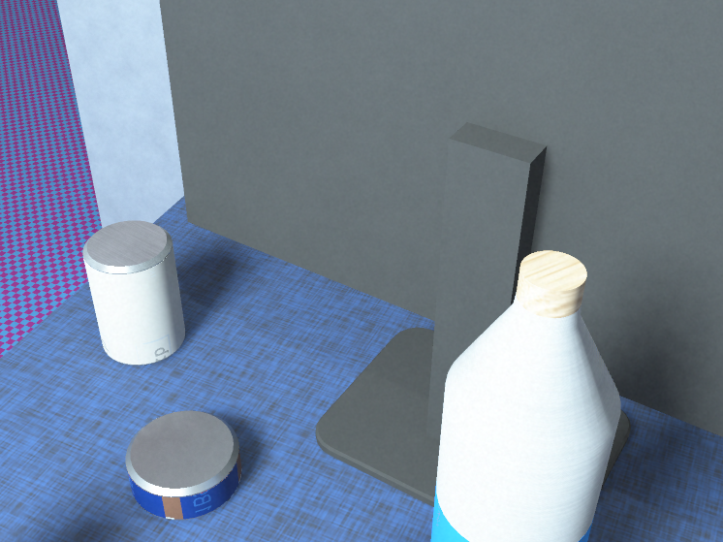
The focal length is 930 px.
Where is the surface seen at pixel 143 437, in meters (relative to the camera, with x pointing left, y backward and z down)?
(0.166, -0.704, 0.127)

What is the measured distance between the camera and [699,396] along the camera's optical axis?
0.611m

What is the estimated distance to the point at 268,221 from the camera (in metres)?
0.752

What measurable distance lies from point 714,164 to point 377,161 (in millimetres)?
231

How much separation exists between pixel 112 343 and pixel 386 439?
0.254 meters

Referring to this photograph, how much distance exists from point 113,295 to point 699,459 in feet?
1.614

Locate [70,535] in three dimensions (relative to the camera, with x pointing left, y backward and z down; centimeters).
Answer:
(21.3, -67.4, 19.3)

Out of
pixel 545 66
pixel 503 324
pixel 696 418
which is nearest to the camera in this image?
pixel 503 324

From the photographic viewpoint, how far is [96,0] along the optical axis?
204.7 cm

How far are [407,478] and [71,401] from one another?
29.4cm

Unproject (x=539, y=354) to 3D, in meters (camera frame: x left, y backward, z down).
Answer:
(-0.082, -0.426, 0.038)

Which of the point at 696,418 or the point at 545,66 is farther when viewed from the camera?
the point at 696,418

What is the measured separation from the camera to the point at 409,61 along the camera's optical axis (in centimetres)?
59.6

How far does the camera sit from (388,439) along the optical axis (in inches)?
29.05

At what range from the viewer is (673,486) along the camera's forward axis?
71.6 centimetres

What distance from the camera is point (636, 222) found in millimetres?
568

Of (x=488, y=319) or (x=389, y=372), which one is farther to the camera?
(x=389, y=372)

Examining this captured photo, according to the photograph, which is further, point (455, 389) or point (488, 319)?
point (488, 319)

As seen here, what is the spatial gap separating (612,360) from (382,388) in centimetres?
21.7

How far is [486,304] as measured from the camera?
634mm

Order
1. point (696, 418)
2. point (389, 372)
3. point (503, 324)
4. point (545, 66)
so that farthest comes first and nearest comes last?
point (389, 372) > point (696, 418) > point (545, 66) > point (503, 324)

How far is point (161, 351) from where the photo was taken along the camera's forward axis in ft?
2.660

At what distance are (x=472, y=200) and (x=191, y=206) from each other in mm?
297
